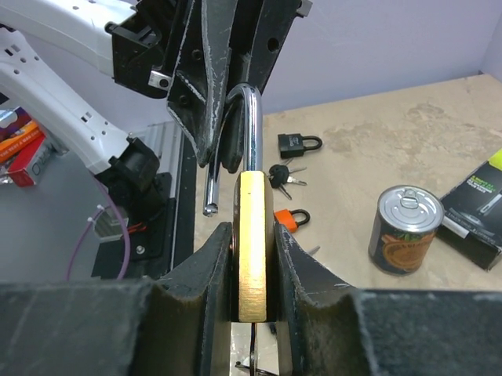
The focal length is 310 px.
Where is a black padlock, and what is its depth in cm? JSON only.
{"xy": [292, 146], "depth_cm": 60.7}
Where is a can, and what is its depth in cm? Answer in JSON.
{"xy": [410, 213], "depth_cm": 36.6}
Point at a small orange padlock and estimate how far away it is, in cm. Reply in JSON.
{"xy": [285, 215], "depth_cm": 50.0}
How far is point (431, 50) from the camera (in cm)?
69.9
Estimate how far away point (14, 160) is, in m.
0.663
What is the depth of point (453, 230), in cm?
41.8
